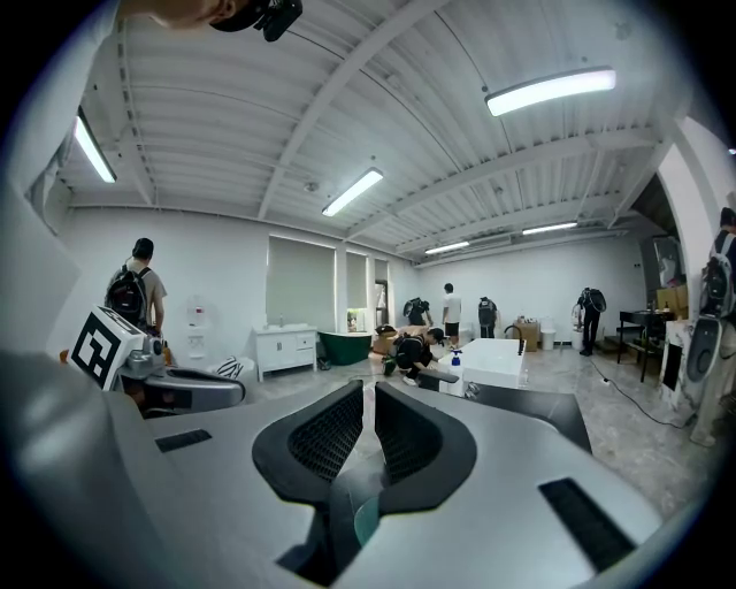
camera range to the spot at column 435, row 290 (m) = 4.78
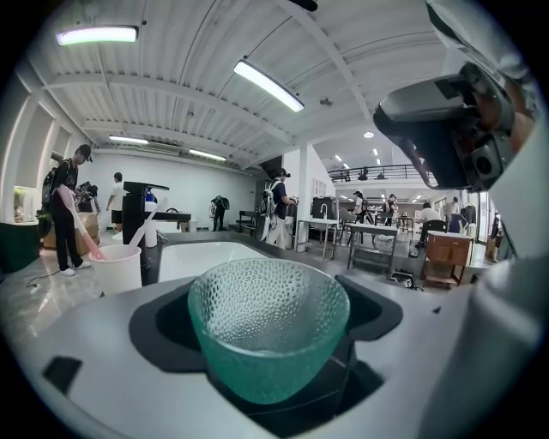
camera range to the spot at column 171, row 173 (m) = 3.35
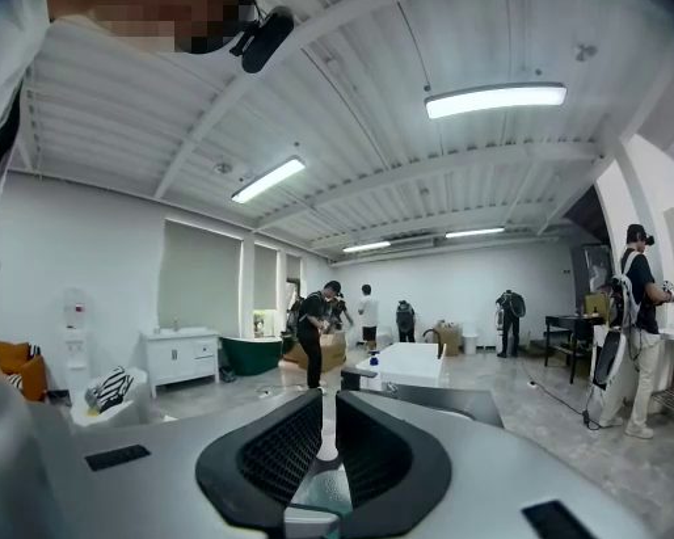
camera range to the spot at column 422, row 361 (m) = 1.74
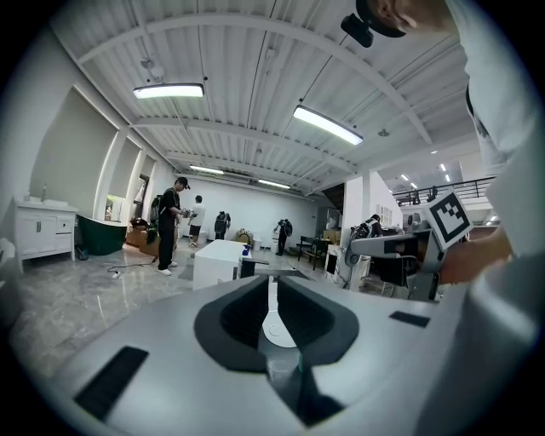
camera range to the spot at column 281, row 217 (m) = 4.83
